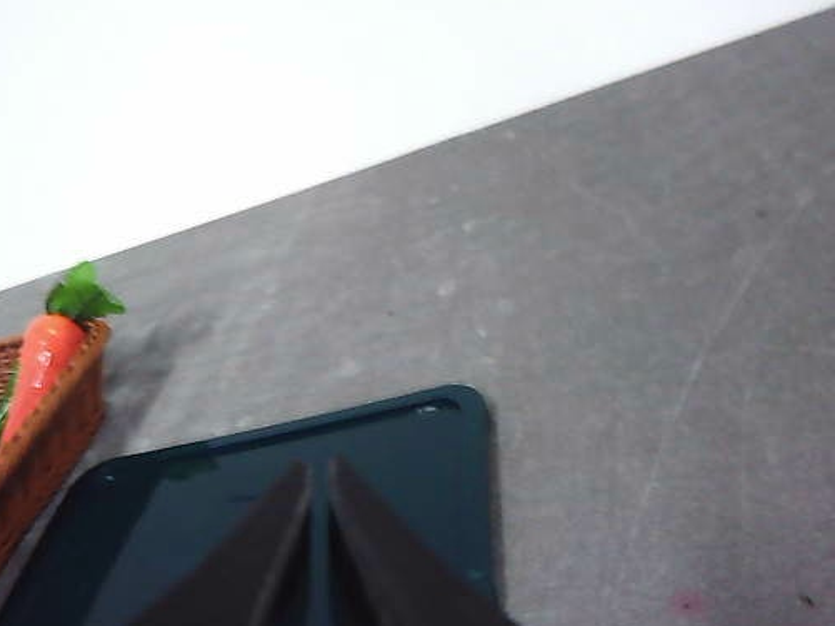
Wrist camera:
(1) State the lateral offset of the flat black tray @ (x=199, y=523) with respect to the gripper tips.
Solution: left 0.063m
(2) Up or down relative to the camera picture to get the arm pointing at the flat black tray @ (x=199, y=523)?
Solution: down
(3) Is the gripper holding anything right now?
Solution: Nothing that I can see.
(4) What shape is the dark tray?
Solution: It looks rectangular with rounded corners.
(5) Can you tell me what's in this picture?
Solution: A dark tray sits on a scuffed grey surface beside a brown woven basket holding an orange carrot with a green top, with the gripper's fingers in front.
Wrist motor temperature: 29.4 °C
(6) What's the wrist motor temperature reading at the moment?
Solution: 29.4 °C
